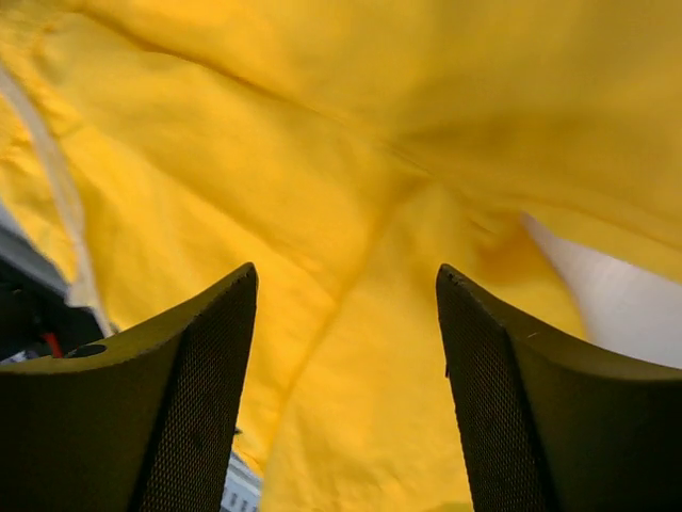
Can you tell me which is farther away, the point at (545, 417) or the point at (419, 171)? Answer in a sentence.
I'd go with the point at (419, 171).

How far does the point at (419, 171) sit from the point at (542, 265)? Answer in a sentence.
My estimate is 3.1 inches.

What's the camera depth reading for the point at (651, 95)? Tell me briefly.
Somewhere near 7.0 inches.

Determine whether the point at (542, 265) or the point at (337, 447) is closer to the camera. Answer in a sentence.
The nearer one is the point at (542, 265).

What's the depth of the point at (612, 125) in this frame? Tell me briefly.
Approximately 7.3 inches.

